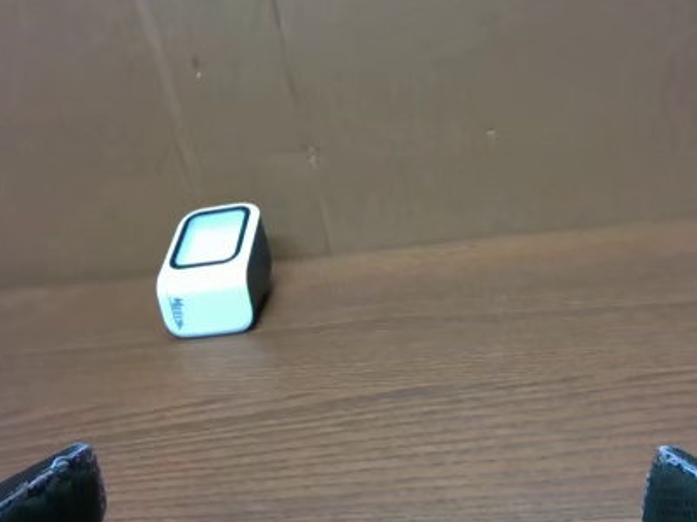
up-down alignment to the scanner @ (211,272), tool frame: 14.3 cm down
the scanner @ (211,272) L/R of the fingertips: left
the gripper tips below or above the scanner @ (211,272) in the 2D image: below
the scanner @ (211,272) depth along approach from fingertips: 39.3 cm
